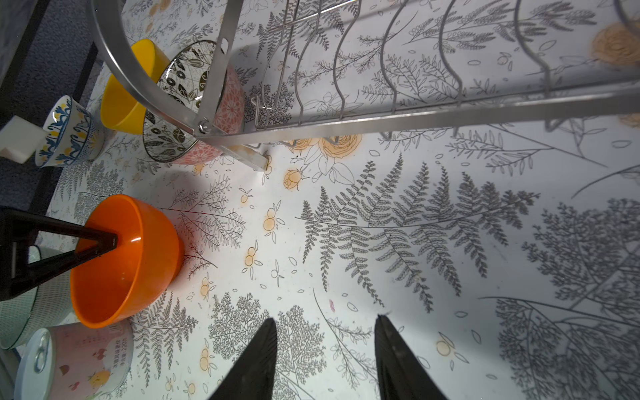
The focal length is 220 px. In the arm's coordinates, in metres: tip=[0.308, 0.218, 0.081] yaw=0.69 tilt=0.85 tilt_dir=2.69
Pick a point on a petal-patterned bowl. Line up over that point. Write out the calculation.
Petal-patterned bowl: pixel (172, 145)
Spot straight below the gripper: (367, 307)
Error right in the picture ≈ -0.193 m
Error up in the picture ≈ 0.141 m
Picture right, in the arm's axes = (cos(yaw), sin(yaw)) = (cos(0.69), sin(0.69)) = (0.771, 0.637)
Picture up, in the arm's axes = (-sin(yaw), cos(yaw)) = (-0.637, 0.771)
Move = error right × picture right + error up × picture up = -0.193 × (0.771, 0.637) + 0.141 × (-0.637, 0.771) = (-0.239, -0.014) m
Goal = tip + move = (0.308, 0.218) + (-0.239, -0.014) = (0.069, 0.204) m
Distance to move = √((-0.239)² + (-0.014)²) = 0.239 m
Already lined up (within 0.02 m)? 0.239 ≥ 0.02, so no
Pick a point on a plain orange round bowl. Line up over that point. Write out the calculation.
Plain orange round bowl: pixel (121, 281)
Spot straight below the gripper: (367, 307)
Error right in the picture ≈ -0.268 m
Error up in the picture ≈ 0.011 m
Picture right, in the arm's axes = (cos(yaw), sin(yaw)) = (cos(0.69), sin(0.69)) = (0.771, 0.637)
Picture up, in the arm's axes = (-sin(yaw), cos(yaw)) = (-0.637, 0.771)
Move = error right × picture right + error up × picture up = -0.268 × (0.771, 0.637) + 0.011 × (-0.637, 0.771) = (-0.214, -0.162) m
Goal = tip + move = (0.308, 0.218) + (-0.214, -0.162) = (0.094, 0.056) m
Distance to move = √((-0.214)² + (-0.162)²) = 0.268 m
Already lined up (within 0.02 m)? 0.268 ≥ 0.02, so no
